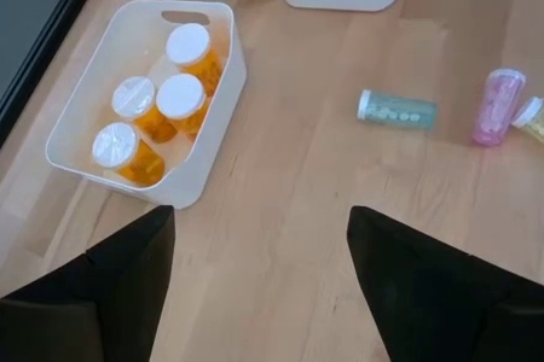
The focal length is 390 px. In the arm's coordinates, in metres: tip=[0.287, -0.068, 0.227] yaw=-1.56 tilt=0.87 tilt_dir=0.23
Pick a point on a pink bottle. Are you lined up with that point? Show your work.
Pink bottle: pixel (505, 81)
Where the gripper would land if it went straight down: (311, 322)
Gap right in the picture ≈ 0.181 m
Gap up in the picture ≈ 0.178 m
Picture right, in the arm's axes = (cos(yaw), sin(yaw)) = (cos(-1.56), sin(-1.56)) = (0.011, -1.000)
Picture up, in the arm's axes = (-sin(yaw), cos(yaw)) = (1.000, 0.011)
Move = gap right * picture right + gap up * picture up = 0.181 * (0.011, -1.000) + 0.178 * (1.000, 0.011) = (0.180, -0.179) m
Goal = tip + move = (0.287, -0.068) + (0.180, -0.179) = (0.467, -0.247) m
Length of the move = sqrt(0.180^2 + (-0.179)^2) = 0.254 m
Lined up (within 0.02 m)? 0.254 >= 0.02, so no
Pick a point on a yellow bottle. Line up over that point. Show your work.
Yellow bottle: pixel (191, 54)
Where the gripper would land if it went straight down: (311, 322)
Gap right in the picture ≈ -0.084 m
Gap up in the picture ≈ 0.235 m
Picture right, in the arm's axes = (cos(yaw), sin(yaw)) = (cos(-1.56), sin(-1.56)) = (0.011, -1.000)
Picture up, in the arm's axes = (-sin(yaw), cos(yaw)) = (1.000, 0.011)
Move = gap right * picture right + gap up * picture up = -0.084 * (0.011, -1.000) + 0.235 * (1.000, 0.011) = (0.234, 0.087) m
Goal = tip + move = (0.287, -0.068) + (0.234, 0.087) = (0.521, 0.019) m
Length of the move = sqrt(0.234^2 + 0.087^2) = 0.250 m
Already lined up (within 0.02 m)? 0.250 >= 0.02, so no
